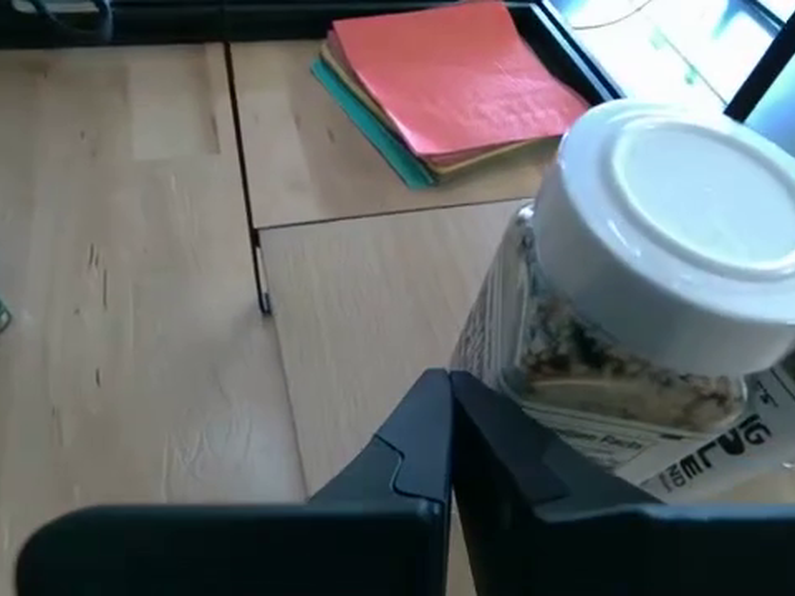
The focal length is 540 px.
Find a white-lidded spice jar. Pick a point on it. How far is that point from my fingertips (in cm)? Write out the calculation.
Where the fingertips would meet: at (451, 392), depth ≈ 10.9 cm
White-lidded spice jar: at (678, 264), depth ≈ 6.9 cm
Ahead = object depth − fingertip depth = 6.9 − 10.9 = -4.0 cm
Right of the fingertips ≈ 2.6 cm
Down from the fingertips ≈ -2.3 cm
Straight-line distance = √(ahead² + right² + down²) = √((-4.0)² + 2.6² + (-2.3)²) = 5.3 cm
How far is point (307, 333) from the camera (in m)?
0.177
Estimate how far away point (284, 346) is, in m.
0.174
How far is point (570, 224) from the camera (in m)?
0.074
